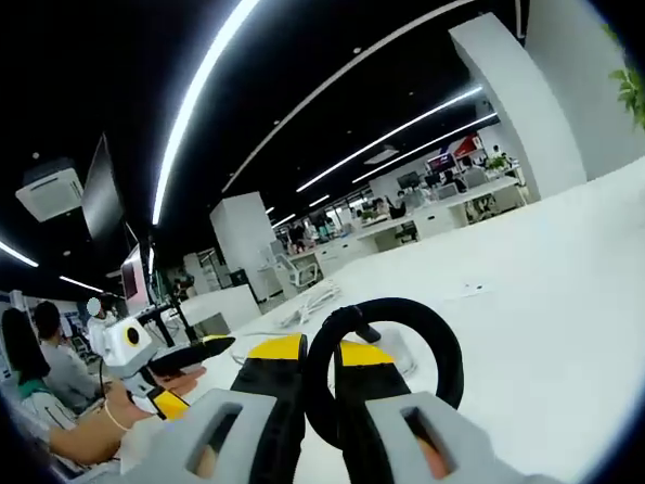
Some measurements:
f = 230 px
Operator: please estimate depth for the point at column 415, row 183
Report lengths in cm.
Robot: 484.9 cm
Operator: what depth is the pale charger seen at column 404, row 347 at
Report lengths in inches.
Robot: 11.4 in
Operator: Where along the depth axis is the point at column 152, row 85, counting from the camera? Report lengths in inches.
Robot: 50.3 in
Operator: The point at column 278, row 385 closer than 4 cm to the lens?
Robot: No
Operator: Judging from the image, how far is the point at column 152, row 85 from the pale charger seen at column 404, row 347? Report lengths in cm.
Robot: 251.7 cm
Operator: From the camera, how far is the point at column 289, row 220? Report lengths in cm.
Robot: 557.4 cm
